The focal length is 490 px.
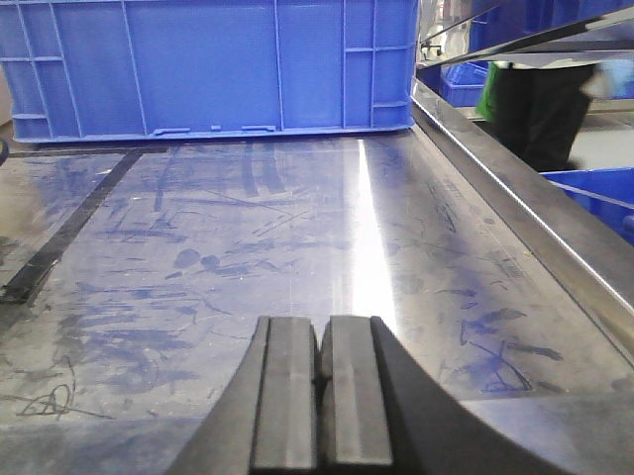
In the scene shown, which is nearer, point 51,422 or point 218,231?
point 51,422

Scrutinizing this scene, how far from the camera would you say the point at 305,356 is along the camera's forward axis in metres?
0.09

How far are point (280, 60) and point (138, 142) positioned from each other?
0.17 metres

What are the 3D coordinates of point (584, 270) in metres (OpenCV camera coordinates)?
(0.134, 0.025, 0.246)

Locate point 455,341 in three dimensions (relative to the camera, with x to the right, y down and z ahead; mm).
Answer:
(63, 55, 224)

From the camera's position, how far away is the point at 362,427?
77 millimetres

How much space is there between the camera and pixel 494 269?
0.27m

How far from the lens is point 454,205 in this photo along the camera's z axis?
0.35m

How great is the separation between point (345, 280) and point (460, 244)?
0.08 m

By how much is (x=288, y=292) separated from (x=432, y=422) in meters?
0.19

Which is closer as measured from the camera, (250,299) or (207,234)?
(250,299)

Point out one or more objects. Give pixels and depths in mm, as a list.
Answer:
- raised steel rail (515,198): 337 mm

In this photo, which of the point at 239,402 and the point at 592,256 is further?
the point at 592,256

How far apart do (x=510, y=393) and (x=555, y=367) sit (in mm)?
27

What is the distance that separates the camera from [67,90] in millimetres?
488

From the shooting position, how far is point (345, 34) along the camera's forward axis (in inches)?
18.68

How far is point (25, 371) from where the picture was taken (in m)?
0.21

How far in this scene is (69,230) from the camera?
13.07 inches
